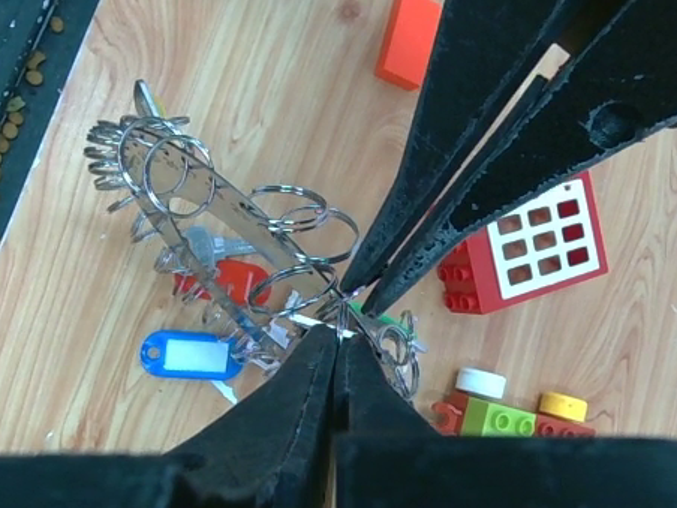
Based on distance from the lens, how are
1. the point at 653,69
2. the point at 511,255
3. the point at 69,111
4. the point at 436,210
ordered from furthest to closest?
the point at 511,255, the point at 69,111, the point at 436,210, the point at 653,69

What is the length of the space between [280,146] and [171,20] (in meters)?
0.08

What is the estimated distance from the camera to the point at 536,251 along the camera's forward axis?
35.9 cm

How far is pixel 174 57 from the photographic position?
319 millimetres

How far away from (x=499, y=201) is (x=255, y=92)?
0.785 feet

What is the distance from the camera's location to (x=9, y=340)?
0.29 m

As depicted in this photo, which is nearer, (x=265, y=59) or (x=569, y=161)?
(x=569, y=161)

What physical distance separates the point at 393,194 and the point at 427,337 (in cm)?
24.6

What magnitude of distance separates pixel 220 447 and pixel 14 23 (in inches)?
10.93

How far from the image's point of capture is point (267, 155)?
13.18 inches

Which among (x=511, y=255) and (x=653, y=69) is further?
(x=511, y=255)

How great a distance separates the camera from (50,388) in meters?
0.29

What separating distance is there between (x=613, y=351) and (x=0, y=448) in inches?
14.22

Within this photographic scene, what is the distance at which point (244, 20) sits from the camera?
333 millimetres

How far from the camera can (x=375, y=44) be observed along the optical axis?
36.2 cm

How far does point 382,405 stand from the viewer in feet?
0.32

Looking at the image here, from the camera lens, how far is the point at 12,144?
0.966ft

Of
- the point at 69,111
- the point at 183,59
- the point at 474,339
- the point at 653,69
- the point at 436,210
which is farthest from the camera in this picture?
the point at 474,339

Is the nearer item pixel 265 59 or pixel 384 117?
pixel 265 59

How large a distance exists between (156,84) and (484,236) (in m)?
0.18

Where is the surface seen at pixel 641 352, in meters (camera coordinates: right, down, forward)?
(0.210, 0.068, 0.433)

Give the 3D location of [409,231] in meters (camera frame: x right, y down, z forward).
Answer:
(0.015, -0.005, 0.137)

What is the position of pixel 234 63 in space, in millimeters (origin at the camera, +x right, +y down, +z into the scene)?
(-52, -97, 330)
